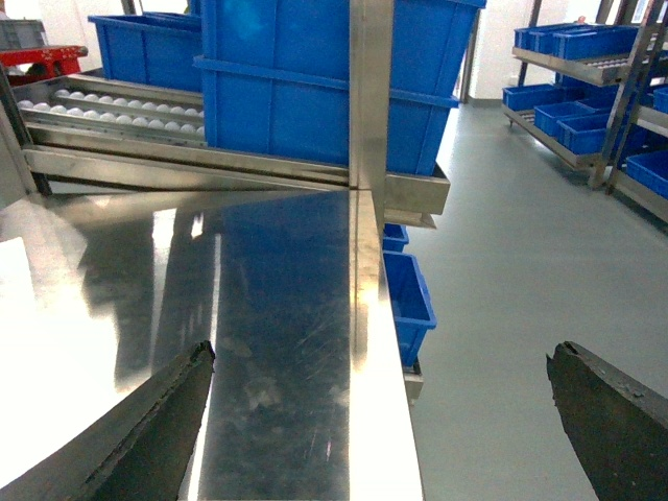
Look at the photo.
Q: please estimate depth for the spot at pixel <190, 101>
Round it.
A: The depth is 114 centimeters.
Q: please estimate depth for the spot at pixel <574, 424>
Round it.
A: The depth is 9 centimeters.
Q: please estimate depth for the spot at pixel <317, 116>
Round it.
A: The depth is 78 centimeters.
